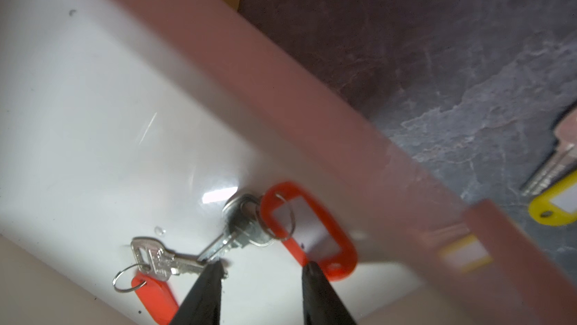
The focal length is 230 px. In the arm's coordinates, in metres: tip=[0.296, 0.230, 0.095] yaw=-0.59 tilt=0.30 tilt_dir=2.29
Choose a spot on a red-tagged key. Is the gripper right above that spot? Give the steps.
Red-tagged key: pixel (318, 241)
Spot straight below the gripper: (265, 259)
Gap right in the picture ≈ 0.022 m
Gap up in the picture ≈ 0.016 m
Picture right, in the arm's axes = (cos(yaw), sin(yaw)) = (cos(-0.59), sin(-0.59)) = (0.831, -0.556)
Picture up, in the arm's axes = (-sin(yaw), cos(yaw)) = (0.556, 0.831)
Move = gap right × picture right + gap up × picture up = 0.022 × (0.831, -0.556) + 0.016 × (0.556, 0.831) = (0.027, 0.001) m
New position = tip + move = (0.296, 0.230) + (0.027, 0.001) = (0.323, 0.231) m
Length of the move = √(0.027² + 0.001²) = 0.027 m
Lined up (within 0.02 m)? 0.027 ≥ 0.02, so no
